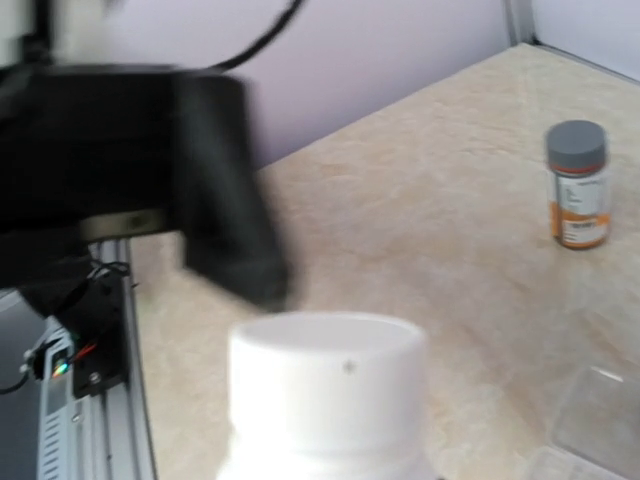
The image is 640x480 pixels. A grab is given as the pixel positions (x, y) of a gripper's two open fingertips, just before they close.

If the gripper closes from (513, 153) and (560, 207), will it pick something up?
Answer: No

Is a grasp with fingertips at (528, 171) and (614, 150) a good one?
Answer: Yes

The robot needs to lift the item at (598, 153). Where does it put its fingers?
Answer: [[533, 167], [619, 165]]

